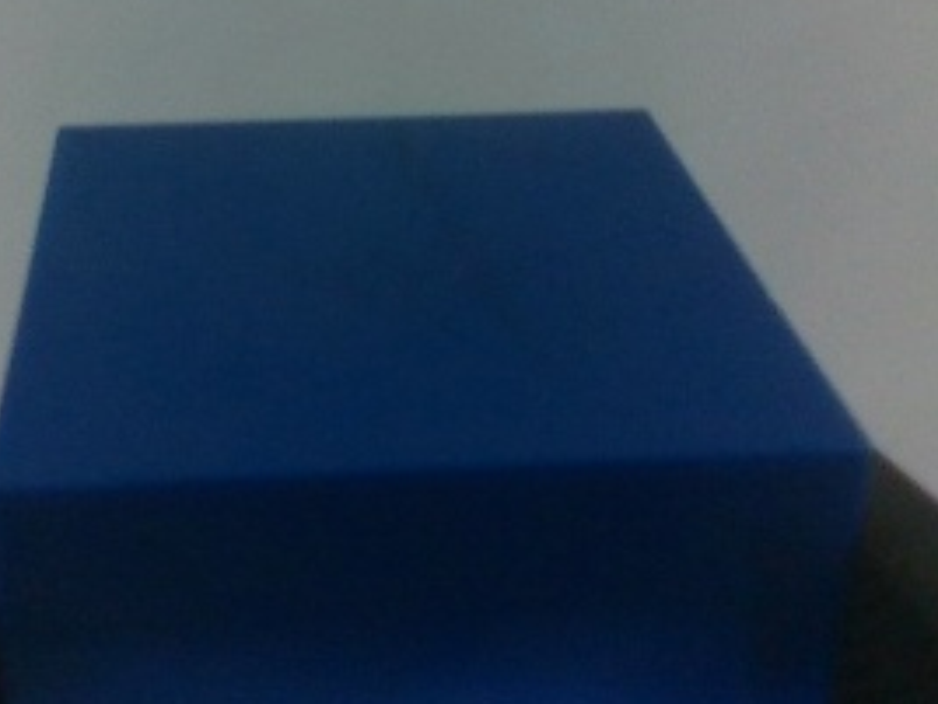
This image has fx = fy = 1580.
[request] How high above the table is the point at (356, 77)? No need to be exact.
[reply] roughly 0 mm
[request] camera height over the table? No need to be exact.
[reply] roughly 255 mm
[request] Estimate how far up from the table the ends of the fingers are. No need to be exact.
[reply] roughly 145 mm
